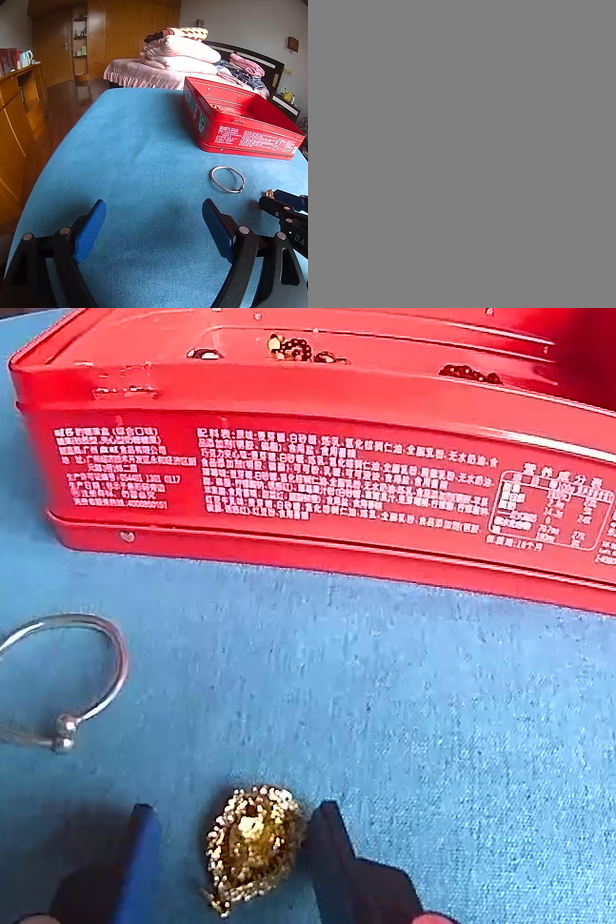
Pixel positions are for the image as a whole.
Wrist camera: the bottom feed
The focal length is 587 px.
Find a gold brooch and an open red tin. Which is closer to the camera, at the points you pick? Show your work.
Gold brooch: pixel (253, 852), depth ≈ 12.0 cm
Open red tin: pixel (385, 485), depth ≈ 14.7 cm
Compare the depths: 12.0 < 14.7
Closer: gold brooch
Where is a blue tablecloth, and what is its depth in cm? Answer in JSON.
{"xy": [518, 723], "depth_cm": 13.8}
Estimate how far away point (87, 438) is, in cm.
15.4
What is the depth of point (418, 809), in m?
0.127
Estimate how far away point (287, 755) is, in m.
0.138
